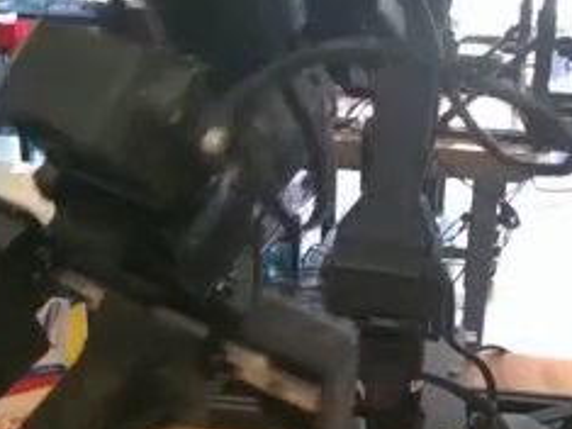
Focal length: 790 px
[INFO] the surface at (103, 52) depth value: 234 mm
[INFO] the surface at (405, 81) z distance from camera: 548 mm
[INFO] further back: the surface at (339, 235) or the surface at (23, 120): The surface at (339, 235)
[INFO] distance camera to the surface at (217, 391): 253 mm
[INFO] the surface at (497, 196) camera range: 1911 mm
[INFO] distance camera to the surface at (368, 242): 549 mm
